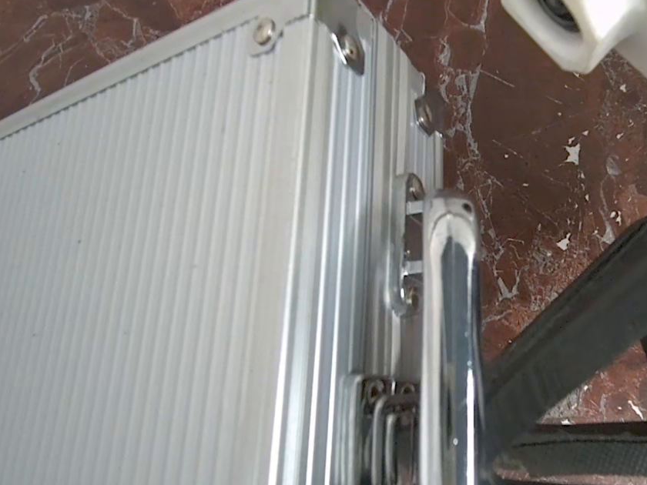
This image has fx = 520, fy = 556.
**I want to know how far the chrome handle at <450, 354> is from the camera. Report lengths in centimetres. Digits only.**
8.4

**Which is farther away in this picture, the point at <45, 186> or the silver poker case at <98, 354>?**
point at <45, 186>

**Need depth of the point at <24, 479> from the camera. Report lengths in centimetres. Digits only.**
13.6

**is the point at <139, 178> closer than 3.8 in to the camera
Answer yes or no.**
no

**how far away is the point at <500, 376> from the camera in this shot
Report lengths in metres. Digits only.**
0.103

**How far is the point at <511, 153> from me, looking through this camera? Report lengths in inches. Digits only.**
10.7

